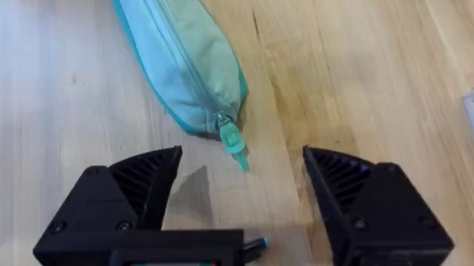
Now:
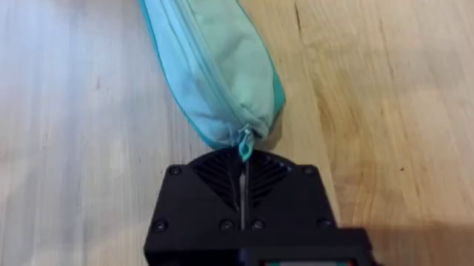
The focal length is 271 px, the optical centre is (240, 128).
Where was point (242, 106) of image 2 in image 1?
[217, 94]
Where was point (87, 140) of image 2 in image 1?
[65, 131]
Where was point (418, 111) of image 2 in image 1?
[348, 98]
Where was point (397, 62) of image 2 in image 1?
[332, 60]
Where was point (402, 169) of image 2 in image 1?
[338, 142]
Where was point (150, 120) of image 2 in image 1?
[128, 111]
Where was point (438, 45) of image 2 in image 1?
[361, 48]
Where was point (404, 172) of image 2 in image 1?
[339, 144]
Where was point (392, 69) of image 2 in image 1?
[329, 66]
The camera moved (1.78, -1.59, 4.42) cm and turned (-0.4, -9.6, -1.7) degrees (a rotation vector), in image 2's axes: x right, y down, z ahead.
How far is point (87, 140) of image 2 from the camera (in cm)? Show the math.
In image 1: (65, 131)
Lens distortion: small
Without the rotation = (65, 131) rotated by (0.4, 9.6, 1.7) degrees = (124, 125)
Disparity in x = 124 - 87 = 37 px
Pixels from centre = 124 - 240 = -116 px
Depth = (focal length · move right - pixels from centre · move ahead) / disparity = (271 · 1.78 - (-116) · 4.42) / 37 = (482.38 - (-512.72)) / 37 = 995.1 / 37 = 26.9 cm
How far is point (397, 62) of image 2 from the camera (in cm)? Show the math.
In image 1: (332, 60)
Lens distortion: small
Without the rotation = (332, 60) rotated by (0.4, 9.6, 1.7) degrees = (389, 56)
Disparity in x = 389 - 397 = -8 px, too small to triangulate
Depth ≈ 22.0 cm
